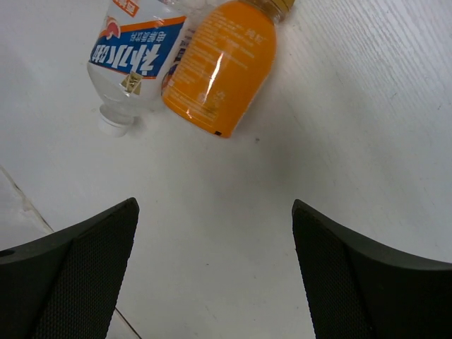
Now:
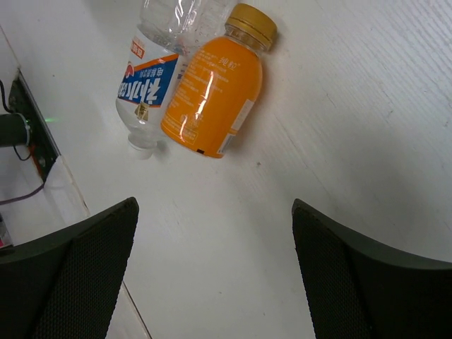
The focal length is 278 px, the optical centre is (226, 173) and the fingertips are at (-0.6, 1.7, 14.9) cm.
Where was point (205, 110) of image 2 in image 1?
[227, 89]
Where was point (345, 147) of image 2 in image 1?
[348, 127]
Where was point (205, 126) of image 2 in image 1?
[226, 107]
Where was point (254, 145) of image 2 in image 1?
[254, 120]
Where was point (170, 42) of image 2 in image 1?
[177, 0]
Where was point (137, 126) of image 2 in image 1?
[120, 100]
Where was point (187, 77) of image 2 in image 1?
[203, 48]
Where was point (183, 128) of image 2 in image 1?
[201, 108]
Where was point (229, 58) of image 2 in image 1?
[255, 30]
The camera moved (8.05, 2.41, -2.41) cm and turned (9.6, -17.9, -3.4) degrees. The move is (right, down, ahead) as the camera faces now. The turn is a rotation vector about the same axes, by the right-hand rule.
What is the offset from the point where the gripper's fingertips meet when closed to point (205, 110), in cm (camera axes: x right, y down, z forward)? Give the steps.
Same point in image 1: (227, 89)
Lens distortion: small
Corrected for the turn = (227, 89) rotated by (-9.6, 17.9, 3.4) degrees = (319, 138)
Shift in x = 319 - 205 = 114 px
Pixels from centre = 319 - 226 = 93 px
Depth = (focal length * move right - pixels from centre * move ahead) / shift = (278 * 8.05 - 93 * (-2.41)) / 114 = (2237.9 - (-224.13)) / 114 = 2462.03 / 114 = 21.6 cm
Right of the camera = (x - centre x) * depth / focal length = (205 - 226) * 21.6 / 278 = -1.6 cm
Down from the camera = (y - centre y) * depth / focal length = (110 - 173) * 21.6 / 278 = -4.9 cm
From the fingertips = (right, down, depth) - fingertips = (-1.6, -4.9, 21.6) - (-0.6, 1.7, 14.9) = (-1.0, -6.6, 6.7) cm
Would closing now pinch that exact spot? no
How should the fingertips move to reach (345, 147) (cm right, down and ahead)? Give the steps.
Same point in image 1: (348, 127)
Lens distortion: small
Corrected for the turn = (348, 127) rotated by (-9.6, 17.9, 3.4) degrees = (472, 181)
Shift in x = 472 - 345 = 127 px
Pixels from centre = 472 - 226 = 246 px
Depth = (focal length * move right - pixels from centre * move ahead) / shift = (278 * 8.05 - 246 * (-2.41)) / 127 = (2237.9 - (-592.86)) / 127 = 2830.76 / 127 = 22.3 cm
Right of the camera: about 9.7 cm
Down from the camera: about -2.1 cm
From the fingertips = (right, down, depth) - fingertips = (9.7, -2.1, 22.3) - (-0.6, 1.7, 14.9) = (10.3, -3.8, 7.4) cm
Would closing now pinch that exact spot? no
